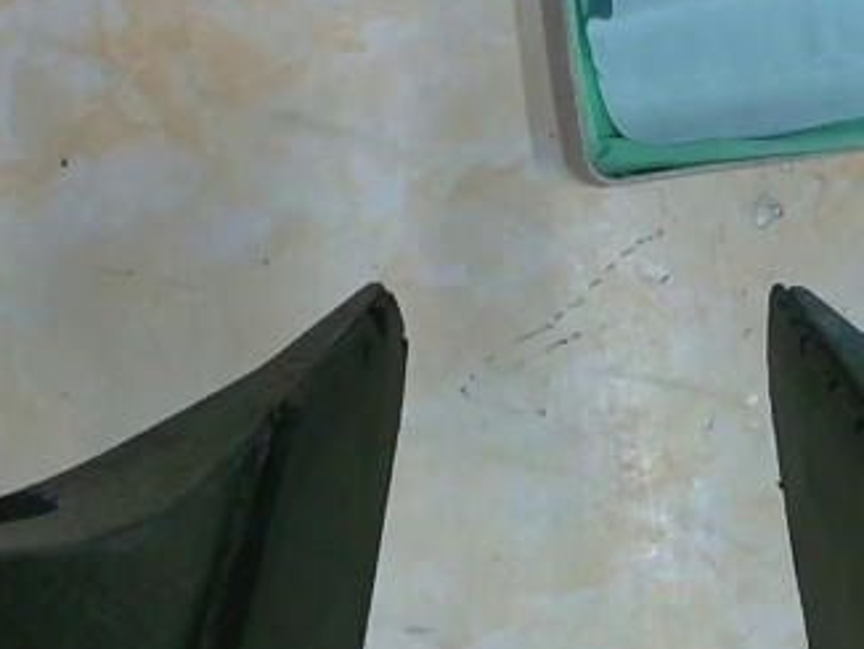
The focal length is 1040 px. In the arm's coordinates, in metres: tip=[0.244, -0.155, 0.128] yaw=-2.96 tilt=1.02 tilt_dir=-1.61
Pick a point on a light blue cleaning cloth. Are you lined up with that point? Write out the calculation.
Light blue cleaning cloth: at (764, 9)
Where the gripper would land if lowered vertically: (441, 309)
Error right in the image ≈ 0.086 m
Error up in the image ≈ 0.082 m
Image right, in the arm's axes = (cos(yaw), sin(yaw)) = (cos(-2.96), sin(-2.96)) = (-0.984, -0.181)
Image up, in the arm's axes = (-sin(yaw), cos(yaw)) = (0.181, -0.984)
Move = error right × image right + error up × image up = 0.086 × (-0.984, -0.181) + 0.082 × (0.181, -0.984) = (-0.070, -0.096) m
Goal = tip + move = (0.244, -0.155) + (-0.070, -0.096) = (0.174, -0.251) m
Distance to move = √((-0.070)² + (-0.096)²) = 0.119 m
Lined up (within 0.02 m)? 0.119 ≥ 0.02, so no
